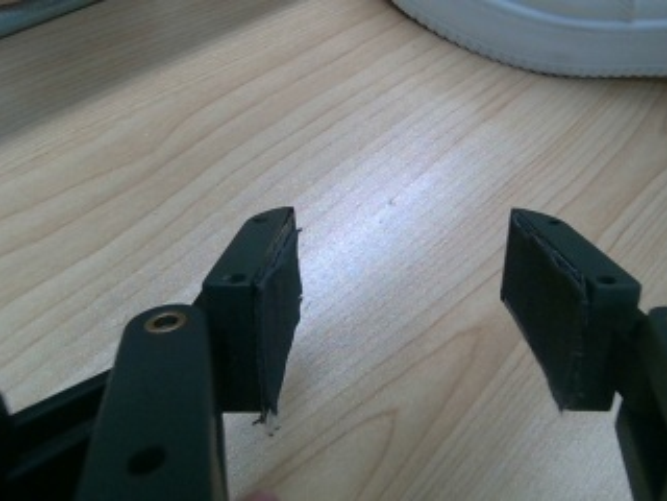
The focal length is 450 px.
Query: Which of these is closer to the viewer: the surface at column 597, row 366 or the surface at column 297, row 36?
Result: The surface at column 597, row 366
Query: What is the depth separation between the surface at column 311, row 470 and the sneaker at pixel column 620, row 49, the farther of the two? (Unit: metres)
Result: Approximately 0.060 m
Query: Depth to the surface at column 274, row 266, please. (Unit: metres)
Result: Approximately 0.087 m
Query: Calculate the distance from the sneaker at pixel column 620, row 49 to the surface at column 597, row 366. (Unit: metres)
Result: Approximately 0.175 m
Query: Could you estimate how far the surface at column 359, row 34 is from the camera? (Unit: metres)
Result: Approximately 0.203 m
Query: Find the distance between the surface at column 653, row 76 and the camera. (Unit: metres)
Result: Approximately 0.211 m
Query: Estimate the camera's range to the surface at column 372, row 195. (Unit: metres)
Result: Approximately 0.168 m
